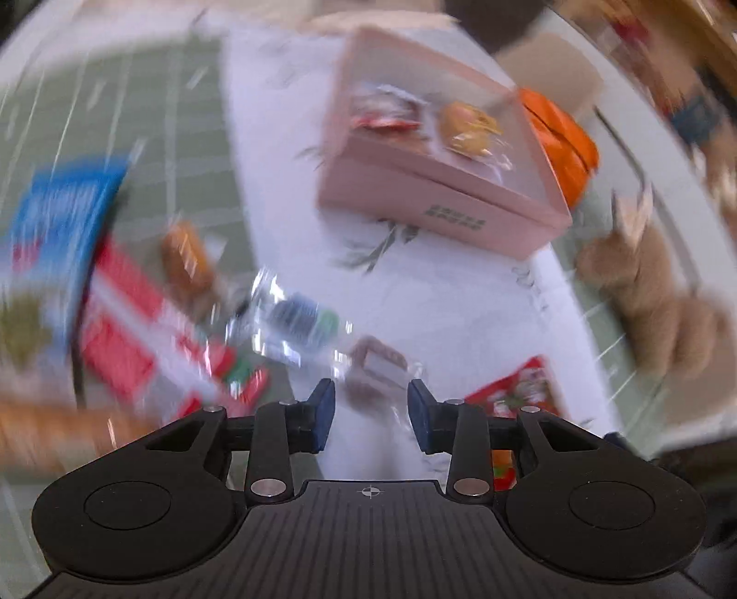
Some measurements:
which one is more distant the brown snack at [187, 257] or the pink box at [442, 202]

the pink box

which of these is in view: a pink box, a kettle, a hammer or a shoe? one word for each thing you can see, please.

box

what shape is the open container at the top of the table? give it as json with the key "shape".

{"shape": "rectangular"}

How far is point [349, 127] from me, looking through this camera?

17.0 cm

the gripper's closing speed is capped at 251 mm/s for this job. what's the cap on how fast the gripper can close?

the gripper's closing speed is capped at 251 mm/s.

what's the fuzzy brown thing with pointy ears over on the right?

it looks like a brown plush animal toy.

